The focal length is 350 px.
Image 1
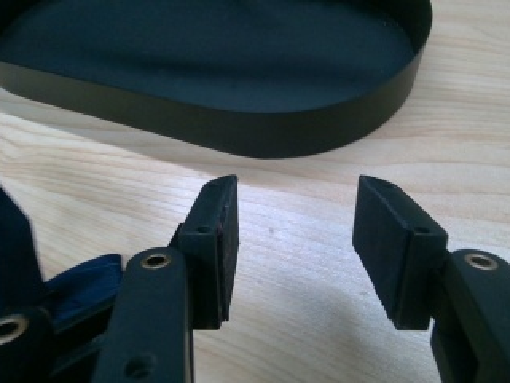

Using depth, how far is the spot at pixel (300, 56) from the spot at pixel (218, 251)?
Around 16.3 cm.
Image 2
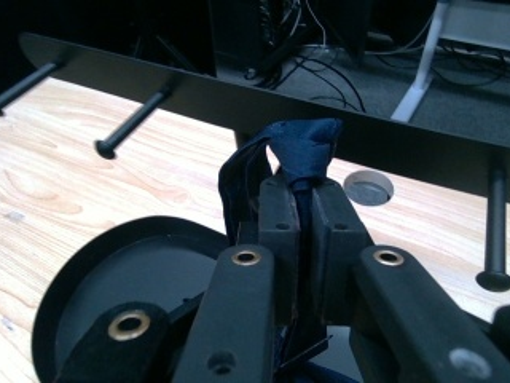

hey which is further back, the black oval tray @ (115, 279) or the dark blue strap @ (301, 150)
Farther: the black oval tray
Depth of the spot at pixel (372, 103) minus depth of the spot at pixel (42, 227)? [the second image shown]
My estimate is 111.5 cm.
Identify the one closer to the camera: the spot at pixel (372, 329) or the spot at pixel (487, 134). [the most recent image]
That's the spot at pixel (372, 329).
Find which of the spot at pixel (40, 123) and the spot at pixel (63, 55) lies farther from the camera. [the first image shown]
The more distant is the spot at pixel (63, 55).
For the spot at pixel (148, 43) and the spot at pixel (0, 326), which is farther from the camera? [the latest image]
The spot at pixel (148, 43) is the more distant one.
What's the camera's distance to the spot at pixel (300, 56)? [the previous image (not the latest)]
20.4 cm, roughly.
